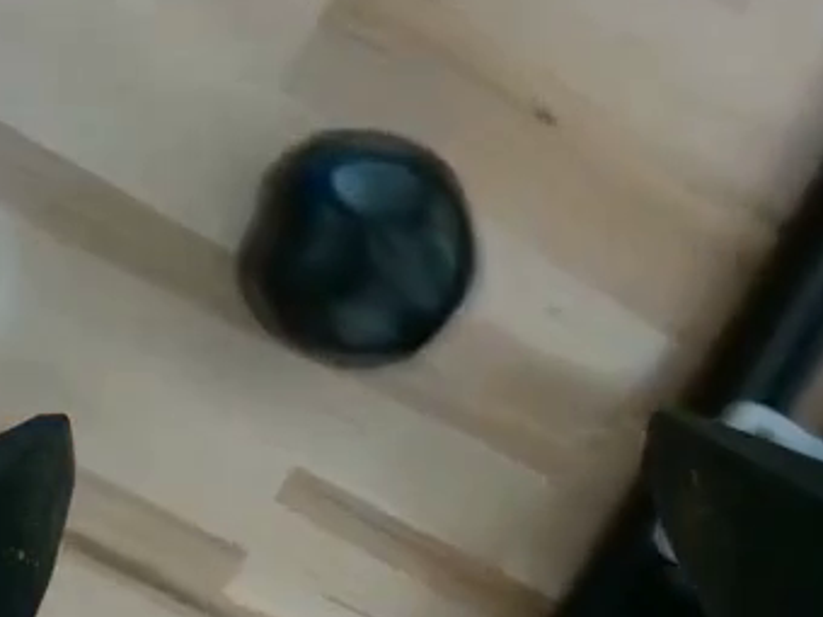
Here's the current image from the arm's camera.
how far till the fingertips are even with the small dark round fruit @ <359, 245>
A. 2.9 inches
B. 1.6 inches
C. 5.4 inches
A. 2.9 inches
